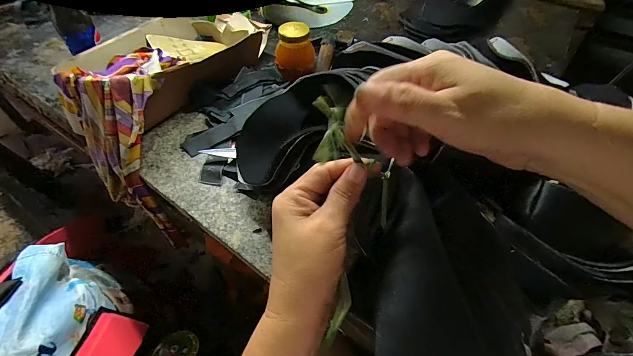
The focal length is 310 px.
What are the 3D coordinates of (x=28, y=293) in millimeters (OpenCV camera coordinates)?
(-366, 147, 389)

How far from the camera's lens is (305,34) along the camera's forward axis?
1.775 feet

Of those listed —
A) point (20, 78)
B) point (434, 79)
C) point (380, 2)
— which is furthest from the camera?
point (380, 2)

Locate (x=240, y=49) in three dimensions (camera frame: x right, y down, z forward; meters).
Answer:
(-0.132, -0.225, 0.536)

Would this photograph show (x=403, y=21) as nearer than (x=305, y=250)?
No

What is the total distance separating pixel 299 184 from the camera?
8.95 inches

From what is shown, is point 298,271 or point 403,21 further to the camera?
point 403,21

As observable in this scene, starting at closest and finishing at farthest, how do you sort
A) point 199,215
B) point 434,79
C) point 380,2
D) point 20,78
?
1. point 434,79
2. point 199,215
3. point 20,78
4. point 380,2

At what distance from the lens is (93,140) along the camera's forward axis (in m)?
0.45

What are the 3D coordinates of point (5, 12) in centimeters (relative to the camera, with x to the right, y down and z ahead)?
(-71.2, -37.8, 70.0)

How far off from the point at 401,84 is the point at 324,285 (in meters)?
0.14

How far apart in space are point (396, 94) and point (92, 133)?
0.45 meters

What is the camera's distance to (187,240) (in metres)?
0.56

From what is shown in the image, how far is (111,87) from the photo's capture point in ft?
1.32

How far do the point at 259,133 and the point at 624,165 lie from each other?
0.33m

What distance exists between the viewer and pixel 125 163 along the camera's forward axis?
16.43 inches

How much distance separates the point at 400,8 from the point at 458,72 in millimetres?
798

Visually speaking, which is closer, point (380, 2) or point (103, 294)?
point (103, 294)

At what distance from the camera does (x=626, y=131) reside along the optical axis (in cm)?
15.0

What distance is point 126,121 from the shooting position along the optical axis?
0.41m

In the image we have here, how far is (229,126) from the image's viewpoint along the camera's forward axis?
46.4 centimetres

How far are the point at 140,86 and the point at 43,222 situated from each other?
516 millimetres

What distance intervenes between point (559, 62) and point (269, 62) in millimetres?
625
